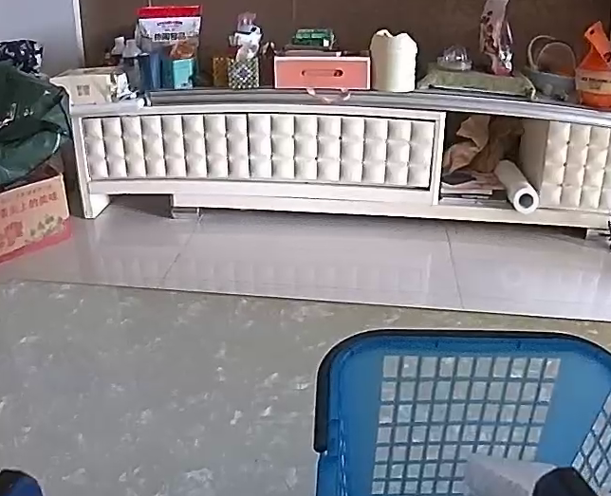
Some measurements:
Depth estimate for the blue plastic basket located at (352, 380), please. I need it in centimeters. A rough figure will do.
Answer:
About 33cm
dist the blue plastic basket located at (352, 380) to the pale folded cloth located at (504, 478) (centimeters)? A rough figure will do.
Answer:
About 10cm
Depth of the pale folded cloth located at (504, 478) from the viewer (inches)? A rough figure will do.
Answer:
About 11in
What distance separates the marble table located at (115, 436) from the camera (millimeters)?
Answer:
About 446mm
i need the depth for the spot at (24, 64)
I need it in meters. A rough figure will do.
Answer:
About 1.83m
